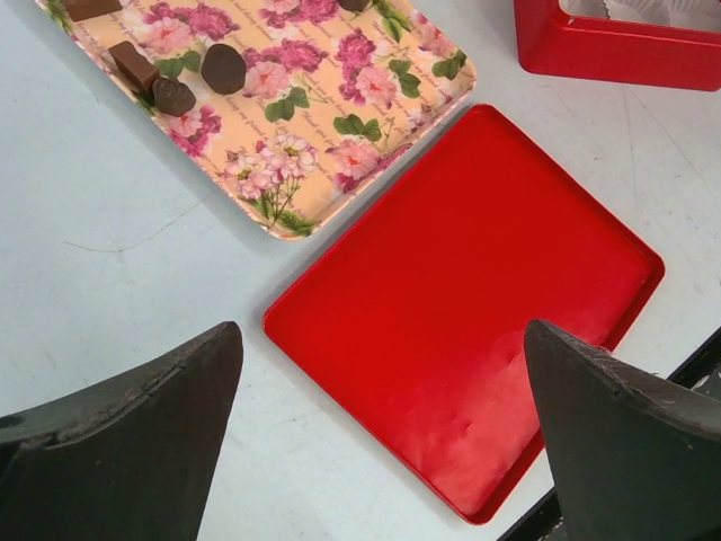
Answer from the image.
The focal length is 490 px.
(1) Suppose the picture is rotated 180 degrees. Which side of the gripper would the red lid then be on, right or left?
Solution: left
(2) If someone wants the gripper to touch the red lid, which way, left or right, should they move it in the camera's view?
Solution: right
